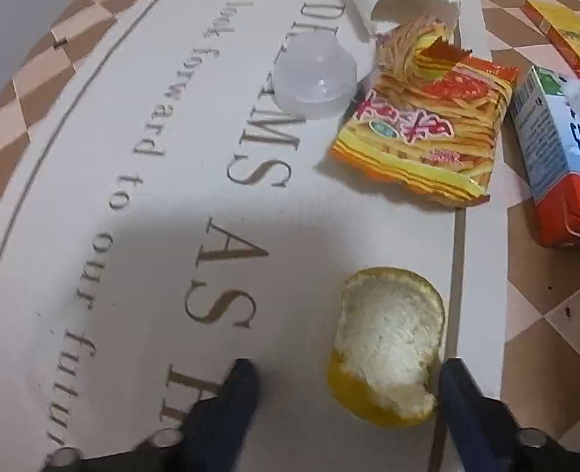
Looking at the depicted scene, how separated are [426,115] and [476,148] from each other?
0.089 ft

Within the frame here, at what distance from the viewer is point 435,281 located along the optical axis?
0.427 ft

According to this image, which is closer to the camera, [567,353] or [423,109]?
[567,353]

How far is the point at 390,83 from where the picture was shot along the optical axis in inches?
6.25

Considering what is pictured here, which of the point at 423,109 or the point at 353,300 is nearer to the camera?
the point at 353,300

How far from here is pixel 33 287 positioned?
144 mm

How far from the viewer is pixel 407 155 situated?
0.140 meters

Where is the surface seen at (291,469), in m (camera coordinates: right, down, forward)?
(-0.002, 0.078, 0.108)

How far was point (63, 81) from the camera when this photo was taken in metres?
0.206

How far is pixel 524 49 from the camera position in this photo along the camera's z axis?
0.614ft

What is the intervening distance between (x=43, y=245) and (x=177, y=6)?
187 mm

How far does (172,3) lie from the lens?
0.754 ft

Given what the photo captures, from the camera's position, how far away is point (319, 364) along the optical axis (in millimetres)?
122

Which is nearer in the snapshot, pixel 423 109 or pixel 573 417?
pixel 573 417

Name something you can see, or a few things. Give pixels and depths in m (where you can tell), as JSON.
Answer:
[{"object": "orange peel", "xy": [387, 353], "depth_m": 0.099}, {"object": "yellow box", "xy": [565, 29], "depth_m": 0.184}, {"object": "clear lid", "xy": [315, 78]}, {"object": "snack bag", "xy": [426, 123], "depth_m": 0.146}]

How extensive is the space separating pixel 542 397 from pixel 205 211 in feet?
0.506

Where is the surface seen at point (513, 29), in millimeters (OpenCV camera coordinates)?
(148, -151, 197)

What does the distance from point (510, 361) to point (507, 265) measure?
0.129 ft
